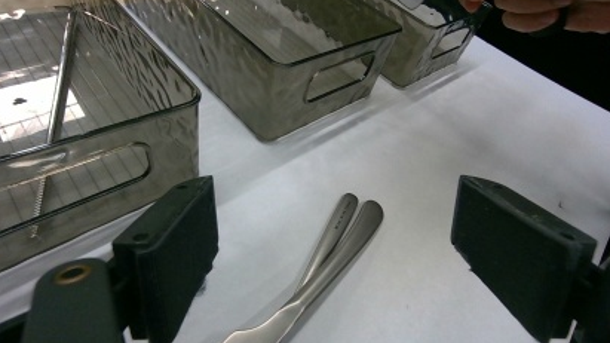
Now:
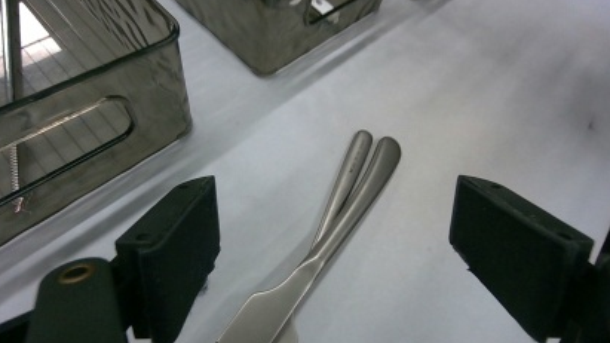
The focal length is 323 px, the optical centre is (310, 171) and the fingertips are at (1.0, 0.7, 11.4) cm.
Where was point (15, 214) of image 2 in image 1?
[30, 239]
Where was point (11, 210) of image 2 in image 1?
[27, 234]
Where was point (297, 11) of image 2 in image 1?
[298, 90]
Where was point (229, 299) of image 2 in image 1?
[211, 336]
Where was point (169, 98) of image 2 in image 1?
[182, 151]
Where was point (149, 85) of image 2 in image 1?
[166, 138]
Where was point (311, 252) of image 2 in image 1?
[294, 296]
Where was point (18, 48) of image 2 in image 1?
[64, 106]
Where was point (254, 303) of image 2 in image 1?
[235, 341]
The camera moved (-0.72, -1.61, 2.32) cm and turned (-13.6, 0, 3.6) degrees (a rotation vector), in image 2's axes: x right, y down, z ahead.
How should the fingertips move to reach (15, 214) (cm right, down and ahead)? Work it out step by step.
Match in image 1: (30, 239)
Lens distortion: small
Without the rotation = (30, 239) rotated by (13.6, 0, -3.6) degrees = (40, 178)
Disparity in y = 178 - 214 = -36 px
Pixels from centre = 178 - 171 = 7 px
Depth = (focal length × move down - pixels from centre × move ahead) / disparity = (323 × (-1.61) - 7 × 2.32) / (-36) = (-520.03 - 16.24) / (-36) = -536.27 / (-36) = 14.9 cm
Right of the camera = (x - centre x) × depth / focal length = (15 - 310) × 14.9 / 323 = -13.6 cm
Down from the camera = (y - centre y) × depth / focal length = (214 - 171) × 14.9 / 323 = 2.0 cm
Offset = (right, down, depth) - fingertips = (-13.6, 2.0, 14.9) - (1.0, 0.7, 11.4) = (-14.6, 1.3, 3.5) cm
Would the fingertips close on that exact spot? no
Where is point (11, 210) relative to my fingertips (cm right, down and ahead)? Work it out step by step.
Match in image 1: (27, 234)
Lens distortion: small
Without the rotation = (27, 234) rotated by (13.6, 0, -3.6) degrees = (36, 174)
Disparity in y = 174 - 210 = -36 px
Pixels from centre = 174 - 171 = 3 px
Depth = (focal length × move down - pixels from centre × move ahead) / disparity = (323 × (-1.61) - 3 × 2.32) / (-36) = (-520.03 - 6.96) / (-36) = -526.99 / (-36) = 14.6 cm
Right of the camera ≈ -13.7 cm
Down from the camera ≈ 1.8 cm
Offset = (right, down, depth) - fingertips = (-13.7, 1.8, 14.6) - (1.0, 0.7, 11.4) = (-14.7, 1.1, 3.2) cm
Would the fingertips close on that exact spot? no
